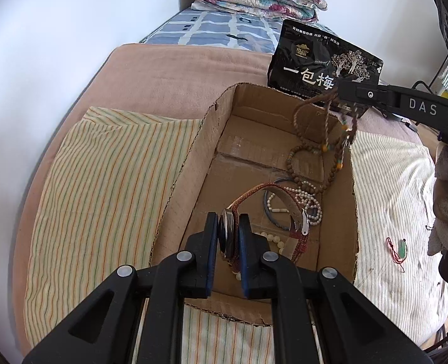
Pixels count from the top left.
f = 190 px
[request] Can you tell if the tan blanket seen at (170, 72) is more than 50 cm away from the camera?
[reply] nope
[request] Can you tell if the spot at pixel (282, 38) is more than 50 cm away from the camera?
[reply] nope
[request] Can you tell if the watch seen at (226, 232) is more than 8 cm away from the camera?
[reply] yep
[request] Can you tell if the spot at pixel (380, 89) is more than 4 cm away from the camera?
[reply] yep
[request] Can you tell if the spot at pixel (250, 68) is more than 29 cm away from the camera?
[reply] yep
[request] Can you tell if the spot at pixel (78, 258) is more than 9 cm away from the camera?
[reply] yep
